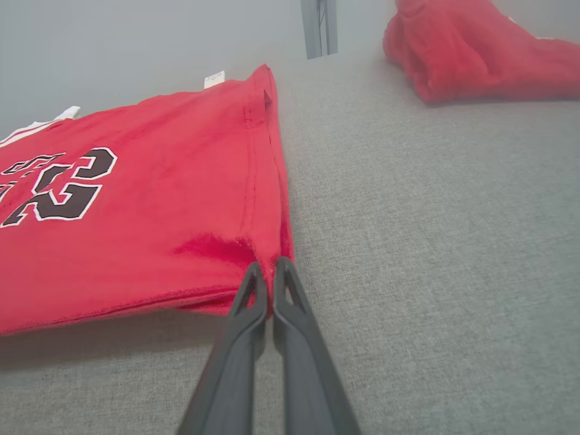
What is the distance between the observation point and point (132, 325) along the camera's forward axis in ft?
0.467

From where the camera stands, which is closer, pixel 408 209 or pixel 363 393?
pixel 363 393

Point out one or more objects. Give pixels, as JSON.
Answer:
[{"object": "garment", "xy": [121, 253]}]

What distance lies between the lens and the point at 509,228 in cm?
15.7

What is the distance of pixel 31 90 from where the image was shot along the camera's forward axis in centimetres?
62.7

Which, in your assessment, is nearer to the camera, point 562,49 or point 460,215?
point 460,215

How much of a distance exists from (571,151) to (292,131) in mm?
181

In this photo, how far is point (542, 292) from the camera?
0.437ft

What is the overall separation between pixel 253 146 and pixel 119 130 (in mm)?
156

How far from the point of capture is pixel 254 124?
230 mm

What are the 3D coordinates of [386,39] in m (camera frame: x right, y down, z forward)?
(0.098, -0.183, 0.329)

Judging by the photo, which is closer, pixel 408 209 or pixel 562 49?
pixel 408 209

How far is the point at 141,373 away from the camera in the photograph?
12.7cm

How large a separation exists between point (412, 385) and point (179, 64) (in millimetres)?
722

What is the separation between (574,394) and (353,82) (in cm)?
28.2

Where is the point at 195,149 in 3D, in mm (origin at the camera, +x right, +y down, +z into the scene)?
(-69, -49, 216)

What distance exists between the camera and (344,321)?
0.135m

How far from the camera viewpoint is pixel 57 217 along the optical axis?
0.188 metres
